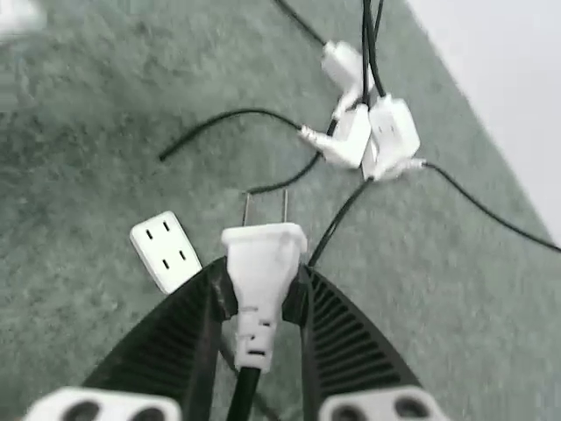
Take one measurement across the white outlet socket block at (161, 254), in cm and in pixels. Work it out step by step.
True size ≈ 3.2 cm
Endpoints: (144, 264), (188, 239)
Size in the image = √((188 - 144)² + (264 - 239)²) = 51 px
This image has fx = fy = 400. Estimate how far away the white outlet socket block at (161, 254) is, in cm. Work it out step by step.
Depth = focal length × true size / size in the image = 400 × 3.2 / 51 = 25.1 cm
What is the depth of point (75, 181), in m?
0.266
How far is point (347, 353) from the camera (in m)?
0.092
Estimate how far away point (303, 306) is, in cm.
11.6
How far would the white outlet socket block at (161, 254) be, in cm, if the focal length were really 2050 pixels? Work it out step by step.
Depth = focal length × true size / size in the image = 2050 × 3.2 / 51 = 128.6 cm
